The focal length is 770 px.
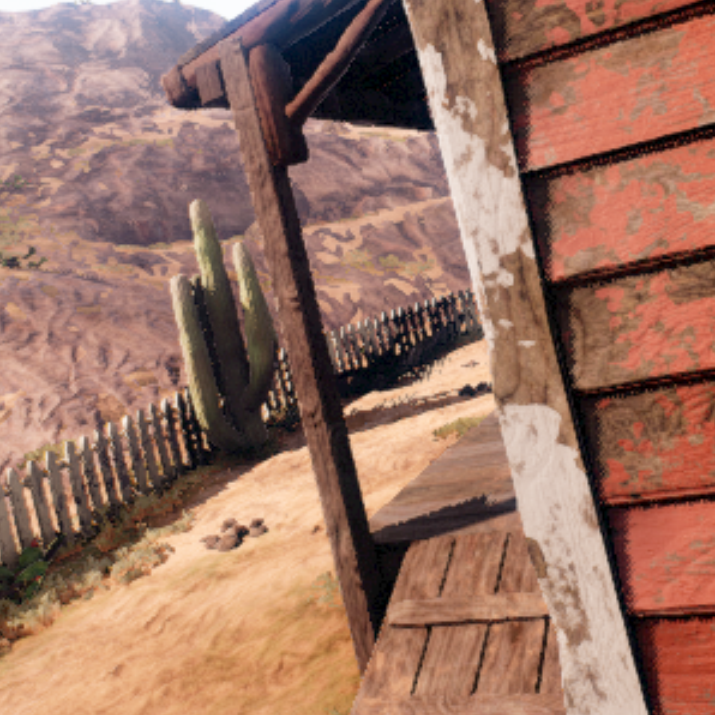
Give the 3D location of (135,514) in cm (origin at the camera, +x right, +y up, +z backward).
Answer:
(-223, -154, -923)

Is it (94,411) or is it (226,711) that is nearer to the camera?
(226,711)

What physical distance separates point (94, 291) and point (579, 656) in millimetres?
15998

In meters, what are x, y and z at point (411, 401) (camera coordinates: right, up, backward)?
(0.84, -0.57, -11.47)

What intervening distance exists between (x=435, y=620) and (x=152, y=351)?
11673 millimetres

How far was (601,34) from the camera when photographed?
4.15ft

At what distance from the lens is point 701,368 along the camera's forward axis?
4.32 feet

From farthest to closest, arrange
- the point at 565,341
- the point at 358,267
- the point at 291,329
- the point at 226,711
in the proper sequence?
1. the point at 358,267
2. the point at 226,711
3. the point at 291,329
4. the point at 565,341

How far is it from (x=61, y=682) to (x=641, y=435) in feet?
16.8

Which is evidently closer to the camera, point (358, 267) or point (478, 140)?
point (478, 140)

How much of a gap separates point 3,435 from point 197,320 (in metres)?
3.56

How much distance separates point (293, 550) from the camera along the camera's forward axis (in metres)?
6.67

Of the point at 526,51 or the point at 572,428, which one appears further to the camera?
the point at 572,428

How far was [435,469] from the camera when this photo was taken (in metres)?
5.26

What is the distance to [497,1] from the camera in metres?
1.35

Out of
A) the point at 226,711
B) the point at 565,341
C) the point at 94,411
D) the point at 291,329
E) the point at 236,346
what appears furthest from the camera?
the point at 94,411

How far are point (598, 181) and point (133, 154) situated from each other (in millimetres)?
28271

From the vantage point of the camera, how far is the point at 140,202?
2486cm

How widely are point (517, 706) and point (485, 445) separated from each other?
2.44 m

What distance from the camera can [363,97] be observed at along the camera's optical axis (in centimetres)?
521

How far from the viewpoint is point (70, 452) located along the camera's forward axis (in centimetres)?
897

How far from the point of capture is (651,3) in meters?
1.21

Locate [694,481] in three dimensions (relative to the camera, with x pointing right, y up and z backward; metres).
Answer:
(0.61, -0.22, -1.37)
